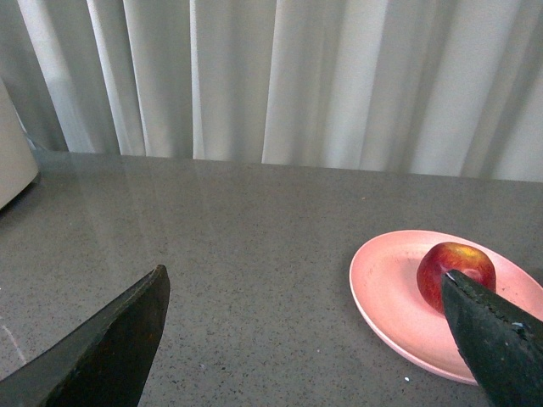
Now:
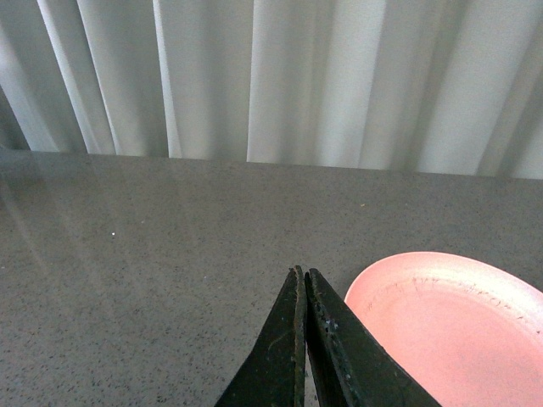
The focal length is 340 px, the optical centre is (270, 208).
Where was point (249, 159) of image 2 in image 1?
[263, 161]
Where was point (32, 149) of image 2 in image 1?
[71, 151]
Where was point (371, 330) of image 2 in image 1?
[372, 287]
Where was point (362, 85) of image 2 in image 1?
[363, 97]
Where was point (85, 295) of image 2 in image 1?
[137, 262]
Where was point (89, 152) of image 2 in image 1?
[122, 154]
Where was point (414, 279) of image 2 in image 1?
[406, 252]
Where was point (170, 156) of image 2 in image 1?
[195, 158]
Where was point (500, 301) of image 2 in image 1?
hidden
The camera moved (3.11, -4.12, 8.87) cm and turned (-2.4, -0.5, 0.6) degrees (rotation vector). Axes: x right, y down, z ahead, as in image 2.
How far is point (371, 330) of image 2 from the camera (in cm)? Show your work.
In image 1: (372, 287)
Lens distortion: small
Without the rotation = (372, 287) rotated by (2.4, 0.5, -0.6) degrees = (375, 271)
Shift in y = 271 − 330 = -59 px
Pixels from centre = 271 − 208 = 63 px
Depth = (focal length × move down − pixels from centre × move ahead) / shift = (340 × (-4.12) − 63 × 8.87) / (-59) = (-1400.8 − 558.81) / (-59) = -1959.61 / (-59) = 33.2 cm
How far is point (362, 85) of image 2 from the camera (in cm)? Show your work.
In image 1: (363, 97)
Lens distortion: small
Without the rotation = (363, 97) rotated by (2.4, 0.5, -0.6) degrees = (366, 80)
Shift in y = 80 − 85 = -5 px, too small to triangulate
Depth ≈ 52.4 cm
